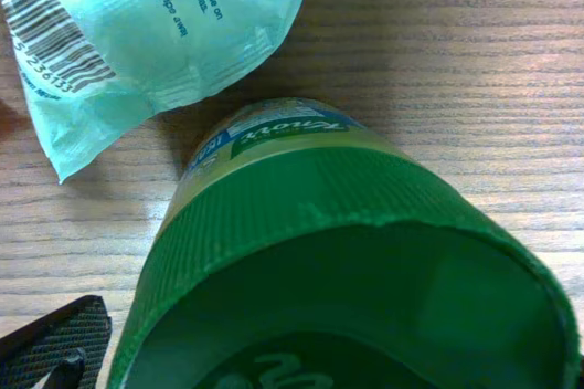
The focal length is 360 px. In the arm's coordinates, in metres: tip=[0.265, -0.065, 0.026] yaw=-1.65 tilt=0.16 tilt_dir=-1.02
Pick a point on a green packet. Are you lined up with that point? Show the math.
Green packet: pixel (126, 53)
Going straight down, the gripper lands at: (265, 243)
Error right in the image ≈ -0.030 m
Error up in the image ≈ 0.066 m
Image right, in the arm's axes = (cos(yaw), sin(yaw)) = (cos(-1.65), sin(-1.65)) = (-0.079, -0.997)
Image up, in the arm's axes = (-sin(yaw), cos(yaw)) = (0.997, -0.079)
Move = error right · image right + error up · image up = -0.030 · (-0.079, -0.997) + 0.066 · (0.997, -0.079) = (0.068, 0.025) m
Target = tip + move = (0.265, -0.065) + (0.068, 0.025) = (0.333, -0.040) m
Distance to move = √(0.068² + 0.025²) = 0.072 m
Lined up (within 0.02 m)? 0.072 ≥ 0.02, so no
